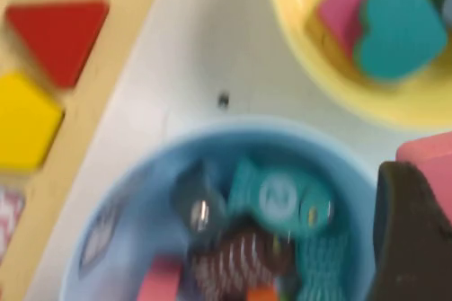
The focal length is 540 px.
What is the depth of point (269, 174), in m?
0.205
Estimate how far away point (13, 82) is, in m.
0.203
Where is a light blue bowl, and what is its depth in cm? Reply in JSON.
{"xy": [135, 217], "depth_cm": 20.9}
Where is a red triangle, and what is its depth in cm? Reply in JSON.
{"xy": [58, 31], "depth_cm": 20.6}
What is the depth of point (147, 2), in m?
0.214
